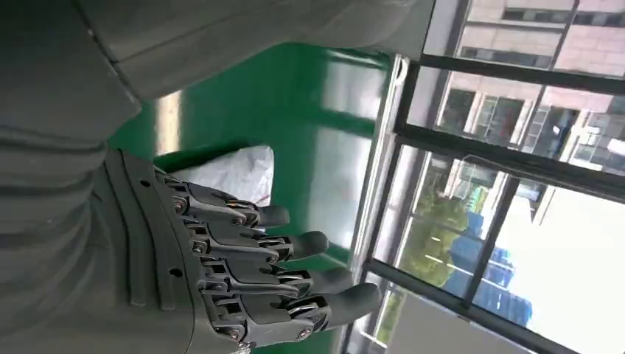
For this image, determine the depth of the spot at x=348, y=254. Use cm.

83.6 cm

